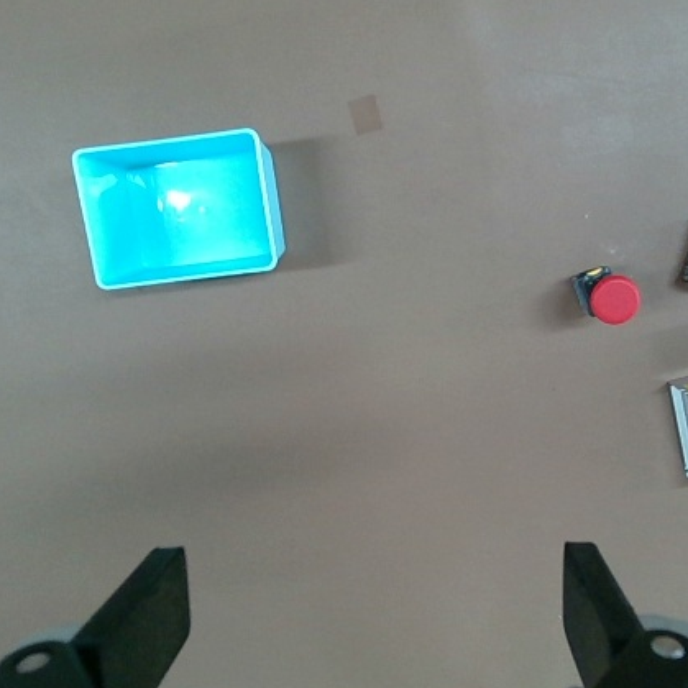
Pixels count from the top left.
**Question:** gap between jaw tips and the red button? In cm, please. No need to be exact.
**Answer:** 38cm

